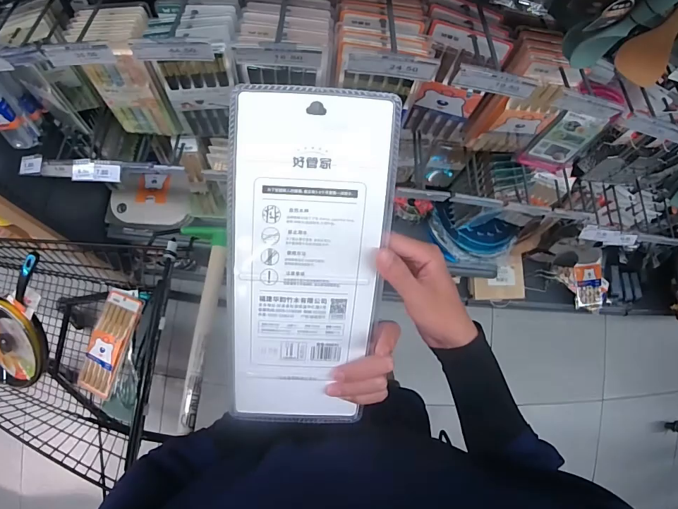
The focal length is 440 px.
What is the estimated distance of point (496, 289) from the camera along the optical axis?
5.018ft

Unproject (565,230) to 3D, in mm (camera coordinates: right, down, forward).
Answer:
(786, -75, 1358)

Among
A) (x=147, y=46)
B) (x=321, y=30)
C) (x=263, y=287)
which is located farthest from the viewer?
(x=321, y=30)

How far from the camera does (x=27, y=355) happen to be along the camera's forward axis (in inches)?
37.81

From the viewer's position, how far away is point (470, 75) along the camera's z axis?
0.453 metres

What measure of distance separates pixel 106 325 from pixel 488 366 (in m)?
1.058

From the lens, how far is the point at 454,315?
373mm

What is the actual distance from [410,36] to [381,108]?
0.982 ft

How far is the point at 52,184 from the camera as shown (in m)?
0.888

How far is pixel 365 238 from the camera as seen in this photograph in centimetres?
35.5

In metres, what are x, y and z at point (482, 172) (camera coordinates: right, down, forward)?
(0.339, -0.189, 0.976)

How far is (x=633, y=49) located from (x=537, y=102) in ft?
0.644

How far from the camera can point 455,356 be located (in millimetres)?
410

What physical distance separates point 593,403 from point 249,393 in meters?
1.907

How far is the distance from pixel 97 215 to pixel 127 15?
2.776ft

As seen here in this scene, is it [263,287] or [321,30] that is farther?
[321,30]

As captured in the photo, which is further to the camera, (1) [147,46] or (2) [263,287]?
(1) [147,46]

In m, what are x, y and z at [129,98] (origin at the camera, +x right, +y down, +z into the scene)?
(-0.337, -0.253, 0.617)

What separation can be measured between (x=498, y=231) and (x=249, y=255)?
44.09 inches

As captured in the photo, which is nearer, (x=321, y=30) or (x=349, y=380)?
(x=349, y=380)

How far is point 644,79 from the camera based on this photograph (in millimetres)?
480

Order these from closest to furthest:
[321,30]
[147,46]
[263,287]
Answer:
[263,287] → [147,46] → [321,30]

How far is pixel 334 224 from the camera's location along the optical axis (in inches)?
13.70
